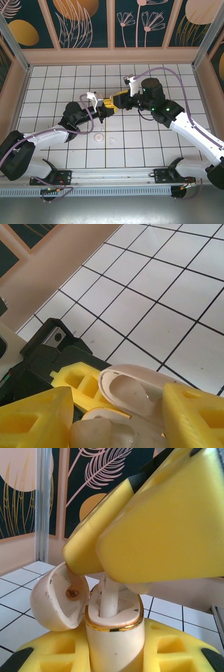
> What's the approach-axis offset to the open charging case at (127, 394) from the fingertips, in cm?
about 0.9 cm
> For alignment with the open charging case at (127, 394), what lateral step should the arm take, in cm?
right: 0.5 cm
